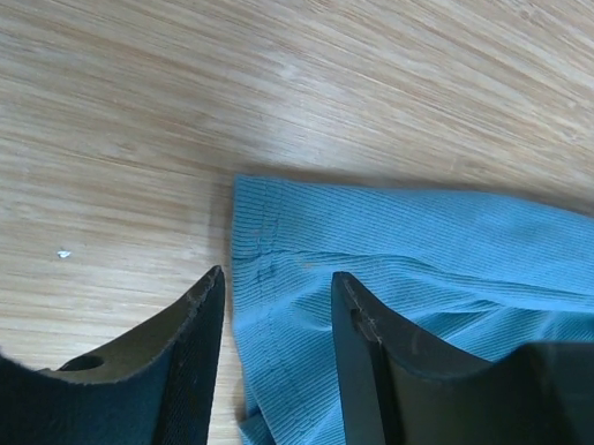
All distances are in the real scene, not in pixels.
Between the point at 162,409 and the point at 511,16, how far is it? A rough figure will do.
18 cm
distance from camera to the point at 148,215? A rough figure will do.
16 cm
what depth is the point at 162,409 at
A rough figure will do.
7 cm
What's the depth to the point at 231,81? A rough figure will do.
14 cm
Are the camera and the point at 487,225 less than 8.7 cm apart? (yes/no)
no
